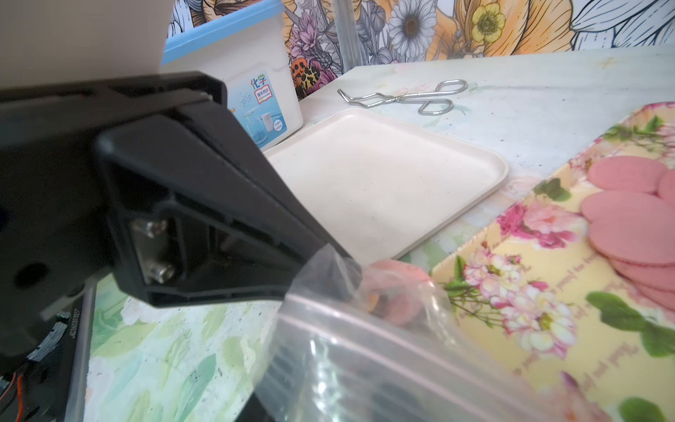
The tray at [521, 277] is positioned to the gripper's right.
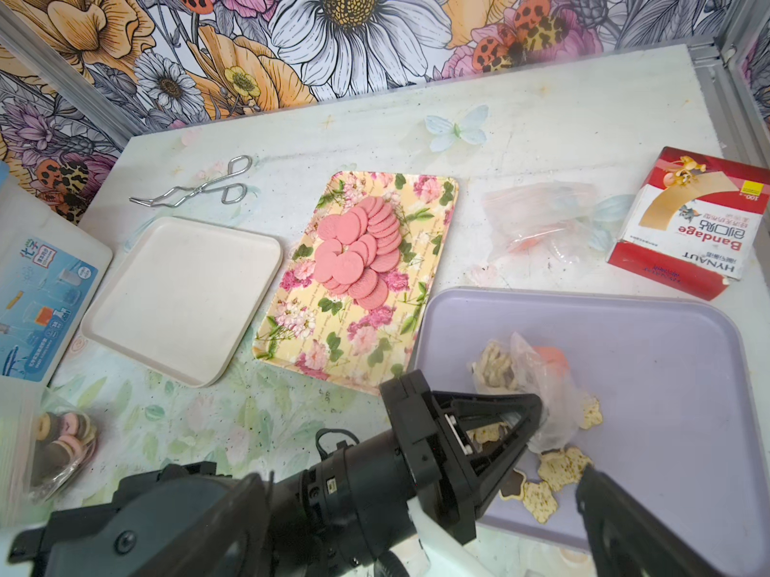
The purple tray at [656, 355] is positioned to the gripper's right.
